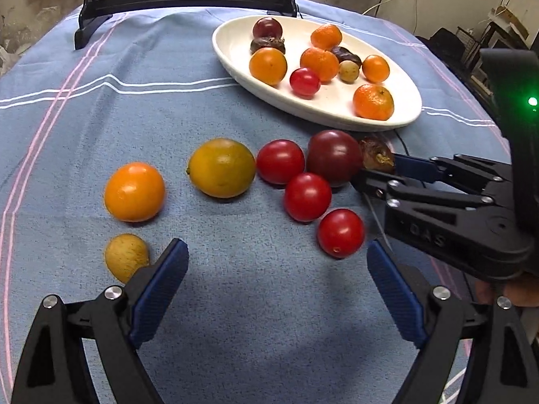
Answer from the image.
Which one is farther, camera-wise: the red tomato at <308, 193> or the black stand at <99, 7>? The black stand, it's more distant.
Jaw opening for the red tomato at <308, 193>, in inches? Probably around 1.1 in.
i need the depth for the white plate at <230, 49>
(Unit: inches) Close to 10.0 in.
